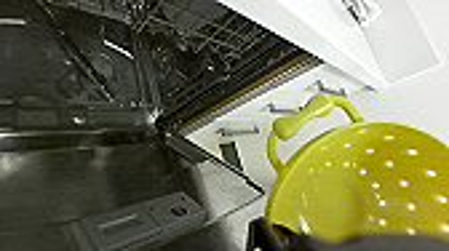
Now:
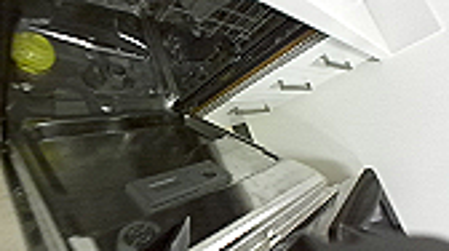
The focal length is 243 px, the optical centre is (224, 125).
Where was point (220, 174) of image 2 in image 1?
[191, 212]
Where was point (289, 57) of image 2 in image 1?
[283, 80]
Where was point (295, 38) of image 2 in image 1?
[288, 62]
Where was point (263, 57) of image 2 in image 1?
[253, 78]
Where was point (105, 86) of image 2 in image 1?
[81, 96]
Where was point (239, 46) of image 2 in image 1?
[228, 65]
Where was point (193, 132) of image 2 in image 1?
[175, 153]
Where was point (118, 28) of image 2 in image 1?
[104, 35]
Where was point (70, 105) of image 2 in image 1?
[37, 115]
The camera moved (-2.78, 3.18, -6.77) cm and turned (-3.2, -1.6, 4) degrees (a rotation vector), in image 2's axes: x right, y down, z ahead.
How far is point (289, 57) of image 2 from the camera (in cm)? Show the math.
Same point in image 1: (283, 80)
Lens distortion: small
With the camera's turn undone = (283, 80) rotated by (3.2, 1.6, -4) degrees = (287, 61)
Parallax in y = 61 - 57 = 4 px, too small to triangulate
Depth: about 70.2 cm
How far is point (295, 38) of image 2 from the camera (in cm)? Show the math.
Same point in image 1: (288, 62)
Lens distortion: small
With the camera's turn undone = (288, 62) rotated by (3.2, 1.6, -4) degrees = (291, 42)
Parallax in x = 291 - 295 = -4 px, too small to triangulate
Depth: about 67.0 cm
